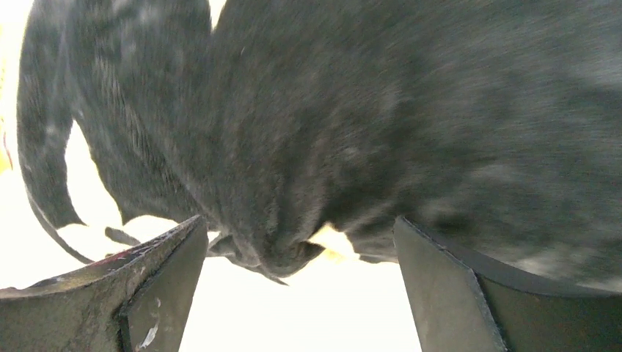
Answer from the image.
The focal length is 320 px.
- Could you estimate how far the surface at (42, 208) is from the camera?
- About 24.7 centimetres
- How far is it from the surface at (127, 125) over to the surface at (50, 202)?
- About 11.0 centimetres
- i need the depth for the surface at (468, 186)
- About 13.4 centimetres
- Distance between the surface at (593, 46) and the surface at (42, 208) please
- About 34.5 centimetres
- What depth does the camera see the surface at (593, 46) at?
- About 10.5 centimetres
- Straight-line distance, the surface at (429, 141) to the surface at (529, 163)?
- About 3.9 centimetres
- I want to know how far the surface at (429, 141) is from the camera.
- About 13.1 centimetres
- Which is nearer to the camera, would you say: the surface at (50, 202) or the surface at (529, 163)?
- The surface at (529, 163)
